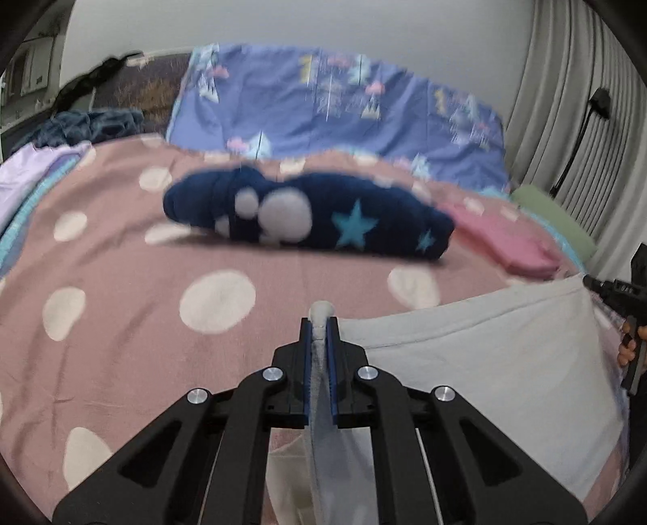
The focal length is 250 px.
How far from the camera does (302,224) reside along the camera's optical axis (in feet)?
0.891

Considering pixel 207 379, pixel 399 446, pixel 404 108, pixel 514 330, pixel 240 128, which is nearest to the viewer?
pixel 399 446

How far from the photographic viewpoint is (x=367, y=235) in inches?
11.11

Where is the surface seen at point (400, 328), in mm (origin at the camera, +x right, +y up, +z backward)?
(59, -50, -174)

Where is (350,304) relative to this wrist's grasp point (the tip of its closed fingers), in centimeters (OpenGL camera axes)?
(2.8, -0.3, -8.9)

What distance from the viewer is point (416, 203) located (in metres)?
0.285

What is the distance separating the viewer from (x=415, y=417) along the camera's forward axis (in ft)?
0.204

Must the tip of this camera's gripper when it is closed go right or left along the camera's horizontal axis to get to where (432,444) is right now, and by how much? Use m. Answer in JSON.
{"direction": "right", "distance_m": 0.034}

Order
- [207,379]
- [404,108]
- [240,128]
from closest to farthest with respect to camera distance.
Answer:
1. [207,379]
2. [240,128]
3. [404,108]

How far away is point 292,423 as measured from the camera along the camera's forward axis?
0.211 feet

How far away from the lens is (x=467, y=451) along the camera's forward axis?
4.0cm

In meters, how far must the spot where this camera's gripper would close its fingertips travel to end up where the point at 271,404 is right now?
0.066

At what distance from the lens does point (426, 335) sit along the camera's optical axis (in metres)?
0.174

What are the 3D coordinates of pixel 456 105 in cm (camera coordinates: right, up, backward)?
(61.6, 71.1, -83.6)

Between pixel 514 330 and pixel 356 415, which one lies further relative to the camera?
pixel 514 330

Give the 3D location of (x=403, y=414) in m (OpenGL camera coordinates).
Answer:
(0.023, -0.042, -0.057)

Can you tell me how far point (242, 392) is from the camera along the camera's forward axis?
0.218ft

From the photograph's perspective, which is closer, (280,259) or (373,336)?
(373,336)

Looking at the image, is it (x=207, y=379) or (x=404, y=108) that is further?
(x=404, y=108)

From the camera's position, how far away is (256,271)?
235 millimetres

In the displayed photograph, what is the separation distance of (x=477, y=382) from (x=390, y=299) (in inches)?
4.51

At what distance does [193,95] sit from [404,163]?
80.2cm

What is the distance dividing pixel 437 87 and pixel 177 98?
1041 mm

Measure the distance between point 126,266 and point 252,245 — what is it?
0.514 ft

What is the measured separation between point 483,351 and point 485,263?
19.5cm

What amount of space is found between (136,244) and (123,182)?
18.6 cm

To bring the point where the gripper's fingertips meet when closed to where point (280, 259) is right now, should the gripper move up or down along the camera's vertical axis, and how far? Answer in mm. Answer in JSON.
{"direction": "up", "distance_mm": 38}
